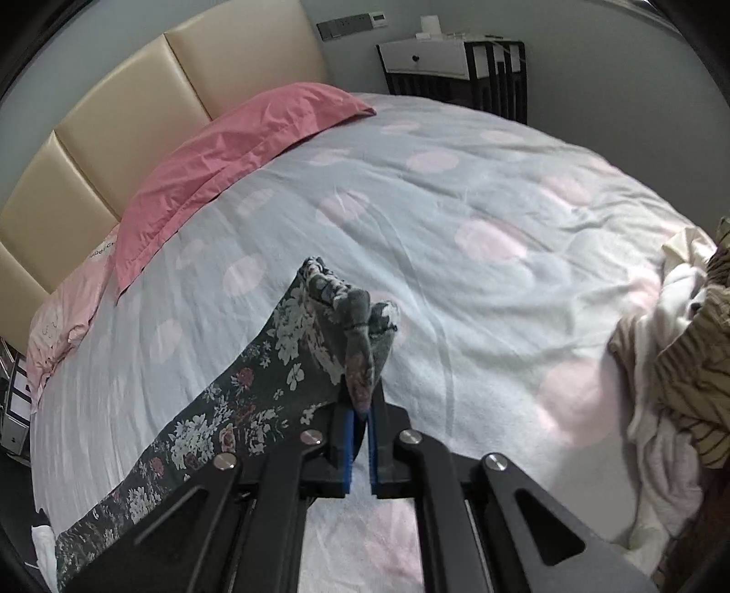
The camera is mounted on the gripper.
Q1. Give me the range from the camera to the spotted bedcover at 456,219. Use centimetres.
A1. ~26.4 centimetres

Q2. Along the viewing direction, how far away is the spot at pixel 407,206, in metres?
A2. ~0.294 metres

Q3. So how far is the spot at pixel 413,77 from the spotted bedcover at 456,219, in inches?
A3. ~39.7 inches

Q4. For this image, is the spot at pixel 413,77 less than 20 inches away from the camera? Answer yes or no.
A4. No

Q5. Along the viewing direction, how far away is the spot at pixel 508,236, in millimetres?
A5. ~235 millimetres

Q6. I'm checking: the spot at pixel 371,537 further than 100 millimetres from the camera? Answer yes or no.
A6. Yes

